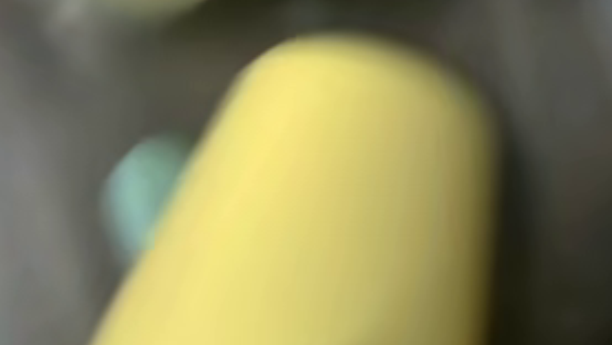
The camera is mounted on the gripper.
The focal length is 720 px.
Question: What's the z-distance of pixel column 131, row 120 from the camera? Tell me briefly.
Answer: The depth is 0.192m.

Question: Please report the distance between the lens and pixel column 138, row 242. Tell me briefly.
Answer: Around 0.188m.

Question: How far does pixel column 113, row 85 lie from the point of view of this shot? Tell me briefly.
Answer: 0.192m.

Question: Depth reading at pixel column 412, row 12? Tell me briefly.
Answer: Approximately 0.197m.

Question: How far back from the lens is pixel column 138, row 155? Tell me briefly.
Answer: Depth: 0.191m.

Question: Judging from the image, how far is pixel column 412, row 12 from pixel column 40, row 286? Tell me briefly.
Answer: Roughly 0.118m.

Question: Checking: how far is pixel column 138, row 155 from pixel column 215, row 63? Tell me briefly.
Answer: Best guess: 0.031m.

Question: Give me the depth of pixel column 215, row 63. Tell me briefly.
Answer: Close to 0.194m.

